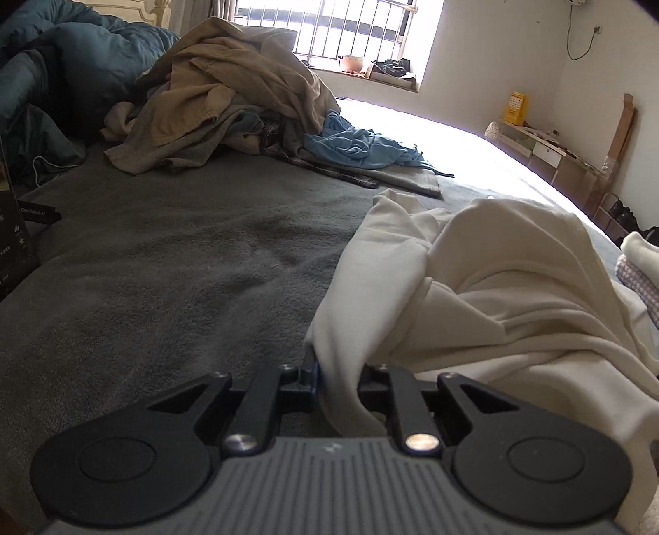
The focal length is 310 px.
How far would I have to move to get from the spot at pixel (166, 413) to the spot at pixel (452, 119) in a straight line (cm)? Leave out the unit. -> 254
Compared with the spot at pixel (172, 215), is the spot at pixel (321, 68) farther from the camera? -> Yes
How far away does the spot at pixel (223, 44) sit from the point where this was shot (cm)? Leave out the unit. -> 46
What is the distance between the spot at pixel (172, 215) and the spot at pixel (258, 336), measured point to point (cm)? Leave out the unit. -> 20
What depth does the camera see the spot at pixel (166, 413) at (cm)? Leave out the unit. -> 6
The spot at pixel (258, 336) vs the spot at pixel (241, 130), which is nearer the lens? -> spot at pixel (258, 336)
